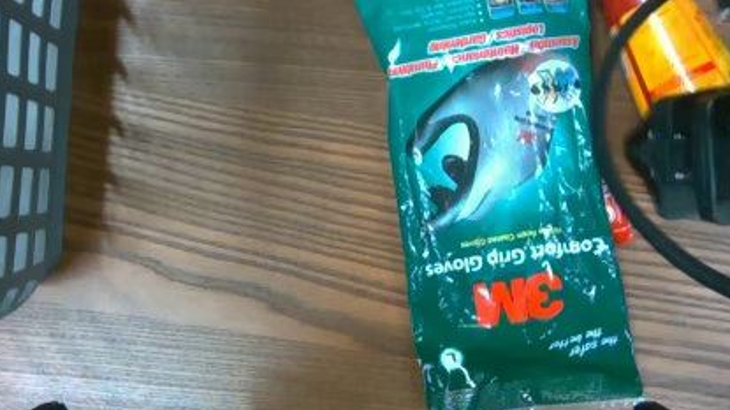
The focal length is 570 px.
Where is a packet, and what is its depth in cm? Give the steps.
Pixel: (477, 27)
Opposite edges: (398, 200), (597, 173)
Size in pixels = √((597 − 398)² + (200 − 173)²) = 201 px
Real size ≈ 12.3 cm
Depth = focal length × real size / size in pixels = 570 × 12.3 / 201 = 34.9 cm
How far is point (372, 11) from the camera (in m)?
0.355
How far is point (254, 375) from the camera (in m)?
0.391
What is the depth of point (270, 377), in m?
0.391
